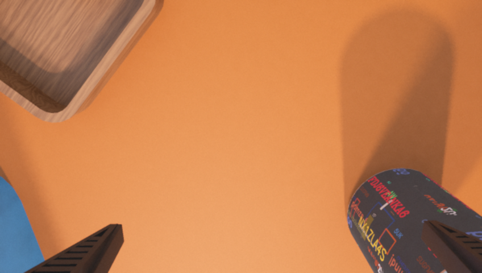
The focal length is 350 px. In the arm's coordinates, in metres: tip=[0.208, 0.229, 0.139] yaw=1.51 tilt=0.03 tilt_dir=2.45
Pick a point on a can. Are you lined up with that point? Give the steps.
Can: pixel (401, 218)
Where the gripper would land: (250, 119)
Gap right in the picture ≈ 0.087 m
Gap up in the picture ≈ -0.047 m
Picture right, in the arm's axes = (cos(yaw), sin(yaw)) = (cos(1.51), sin(1.51)) = (0.061, 0.998)
Picture up, in the arm's axes = (-sin(yaw), cos(yaw)) = (-0.998, 0.061)
Move = gap right · picture right + gap up · picture up = 0.087 · (0.061, 0.998) + (-0.047) · (-0.998, 0.061) = (0.052, 0.084) m
Target = tip + move = (0.208, 0.229) + (0.052, 0.084) = (0.260, 0.313) m
Length of the move = √(0.052² + 0.084²) = 0.099 m
Lined up (within 0.02 m)? 0.099 ≥ 0.02, so no
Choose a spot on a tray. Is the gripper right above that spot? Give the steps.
Tray: pixel (66, 50)
Where the gripper would land: (250, 119)
Gap right in the picture ≈ -0.121 m
Gap up in the picture ≈ 0.049 m
Picture right, in the arm's axes = (cos(yaw), sin(yaw)) = (cos(1.51), sin(1.51)) = (0.061, 0.998)
Picture up, in the arm's axes = (-sin(yaw), cos(yaw)) = (-0.998, 0.061)
Move = gap right · picture right + gap up · picture up = -0.121 · (0.061, 0.998) + 0.049 · (-0.998, 0.061) = (-0.056, -0.118) m
Target = tip + move = (0.208, 0.229) + (-0.056, -0.118) = (0.152, 0.111) m
Length of the move = √((-0.056)² + (-0.118)²) = 0.131 m
Lined up (within 0.02 m)? 0.131 ≥ 0.02, so no
